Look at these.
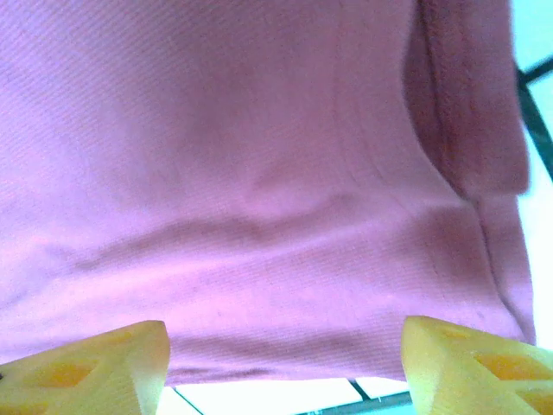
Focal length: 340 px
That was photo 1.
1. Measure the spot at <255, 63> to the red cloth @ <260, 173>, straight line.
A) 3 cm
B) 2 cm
A) 3 cm
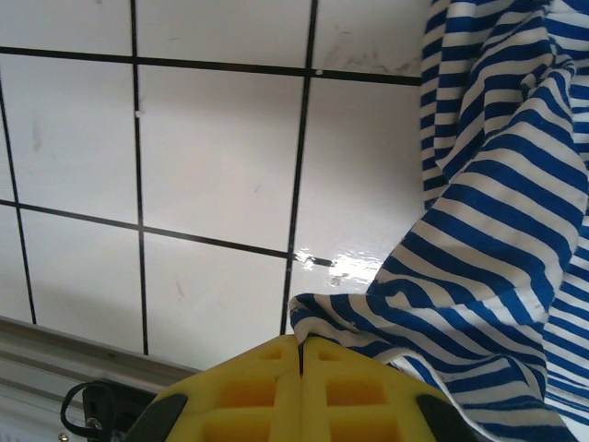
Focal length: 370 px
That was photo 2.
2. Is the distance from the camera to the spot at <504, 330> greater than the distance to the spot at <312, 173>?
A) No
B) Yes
A) No
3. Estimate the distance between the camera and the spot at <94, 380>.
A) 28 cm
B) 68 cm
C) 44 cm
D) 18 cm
A) 28 cm
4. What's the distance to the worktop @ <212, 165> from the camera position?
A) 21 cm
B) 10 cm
A) 21 cm
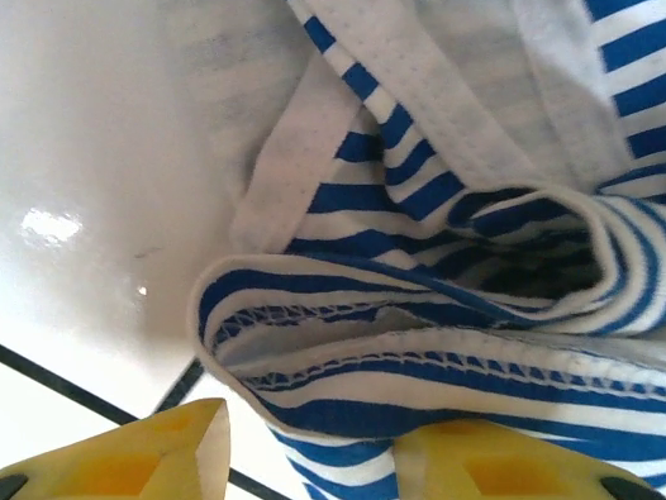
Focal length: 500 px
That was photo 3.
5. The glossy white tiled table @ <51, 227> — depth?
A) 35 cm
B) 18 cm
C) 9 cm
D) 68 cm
C) 9 cm
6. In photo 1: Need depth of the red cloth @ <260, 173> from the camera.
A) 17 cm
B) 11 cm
B) 11 cm
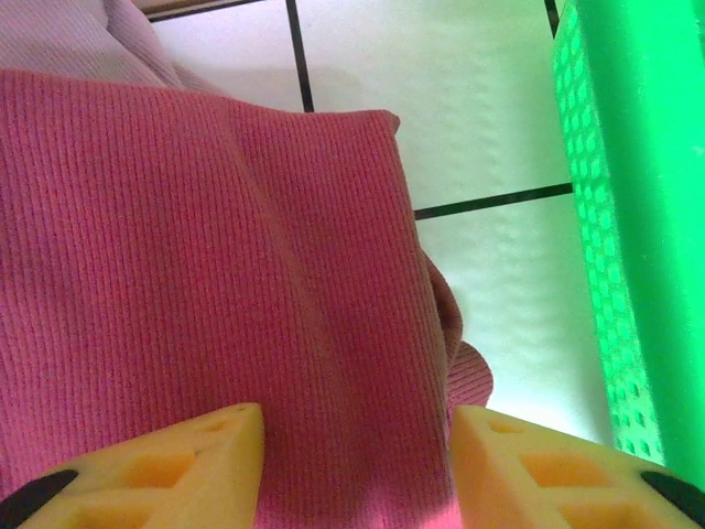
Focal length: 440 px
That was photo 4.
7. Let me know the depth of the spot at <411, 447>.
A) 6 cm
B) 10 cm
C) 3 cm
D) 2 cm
B) 10 cm
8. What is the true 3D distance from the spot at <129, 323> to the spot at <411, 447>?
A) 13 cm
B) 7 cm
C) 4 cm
B) 7 cm
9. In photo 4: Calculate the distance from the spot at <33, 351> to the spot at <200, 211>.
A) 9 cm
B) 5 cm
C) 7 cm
B) 5 cm
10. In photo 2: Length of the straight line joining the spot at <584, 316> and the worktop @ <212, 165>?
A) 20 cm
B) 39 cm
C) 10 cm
A) 20 cm
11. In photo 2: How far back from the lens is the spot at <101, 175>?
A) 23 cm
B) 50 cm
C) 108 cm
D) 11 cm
A) 23 cm
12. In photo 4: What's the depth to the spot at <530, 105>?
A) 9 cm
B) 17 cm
B) 17 cm
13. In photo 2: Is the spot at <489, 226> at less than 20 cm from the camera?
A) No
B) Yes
B) Yes
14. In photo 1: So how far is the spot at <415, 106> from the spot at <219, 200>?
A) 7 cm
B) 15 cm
A) 7 cm
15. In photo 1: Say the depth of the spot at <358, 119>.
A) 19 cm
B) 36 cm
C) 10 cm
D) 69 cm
C) 10 cm
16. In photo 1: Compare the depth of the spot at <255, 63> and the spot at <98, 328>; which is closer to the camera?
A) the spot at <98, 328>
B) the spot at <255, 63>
B) the spot at <255, 63>
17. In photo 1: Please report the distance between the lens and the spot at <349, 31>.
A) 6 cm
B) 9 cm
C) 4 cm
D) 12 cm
B) 9 cm
